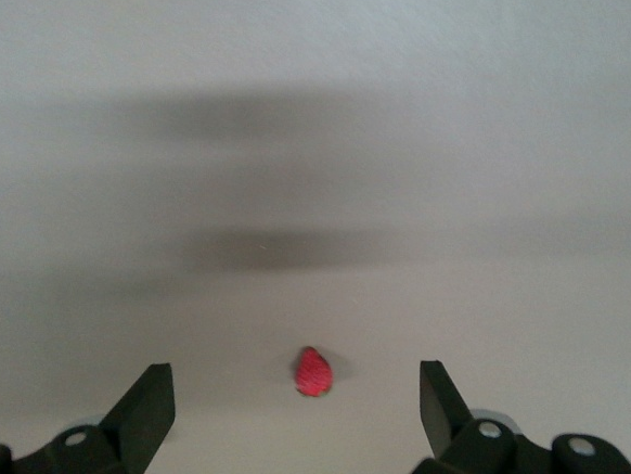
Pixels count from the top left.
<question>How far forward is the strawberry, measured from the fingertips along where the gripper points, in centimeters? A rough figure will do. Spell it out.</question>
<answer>Sixteen centimetres</answer>
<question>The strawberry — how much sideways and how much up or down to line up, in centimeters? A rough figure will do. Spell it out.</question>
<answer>Right: zero centimetres, down: nine centimetres</answer>
